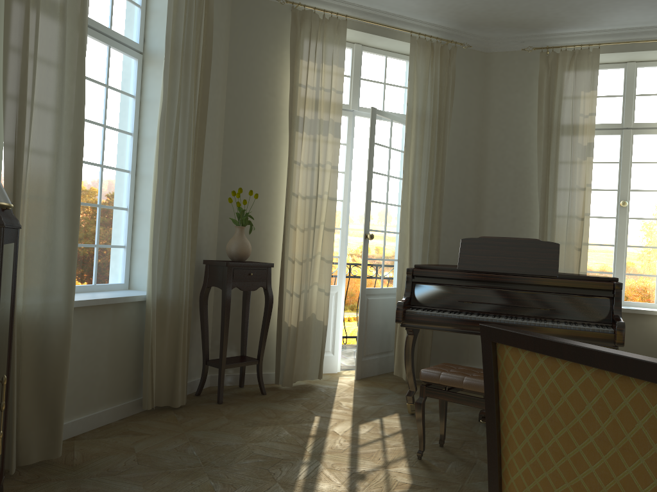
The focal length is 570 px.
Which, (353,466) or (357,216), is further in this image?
(357,216)

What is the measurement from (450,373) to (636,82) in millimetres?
4248

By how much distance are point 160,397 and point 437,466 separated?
2.06 metres

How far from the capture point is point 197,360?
15.8ft

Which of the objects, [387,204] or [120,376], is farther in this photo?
[387,204]

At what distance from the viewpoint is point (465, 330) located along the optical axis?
159 inches

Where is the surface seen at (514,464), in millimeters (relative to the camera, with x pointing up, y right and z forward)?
(-575, 491, 1498)

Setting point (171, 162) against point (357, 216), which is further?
point (357, 216)

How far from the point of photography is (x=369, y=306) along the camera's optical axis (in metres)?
5.70

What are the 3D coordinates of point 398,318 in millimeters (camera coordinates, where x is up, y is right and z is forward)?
(-529, 510, 4170)

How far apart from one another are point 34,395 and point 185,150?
6.41 feet

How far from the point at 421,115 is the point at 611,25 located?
2.02 m

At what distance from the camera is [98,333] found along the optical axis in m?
3.74

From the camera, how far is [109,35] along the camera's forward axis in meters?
4.10

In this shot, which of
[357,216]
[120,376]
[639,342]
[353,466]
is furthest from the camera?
[357,216]

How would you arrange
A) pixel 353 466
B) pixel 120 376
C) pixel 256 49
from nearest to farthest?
pixel 353 466 < pixel 120 376 < pixel 256 49

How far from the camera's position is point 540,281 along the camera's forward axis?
4064 mm

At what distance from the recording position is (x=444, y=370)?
3.51m

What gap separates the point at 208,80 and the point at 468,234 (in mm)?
3186

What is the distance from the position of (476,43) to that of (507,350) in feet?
17.2

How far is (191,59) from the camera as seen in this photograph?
420 centimetres

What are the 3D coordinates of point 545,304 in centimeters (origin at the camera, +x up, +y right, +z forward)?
(-42, 154, 405)

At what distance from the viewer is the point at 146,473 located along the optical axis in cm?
306
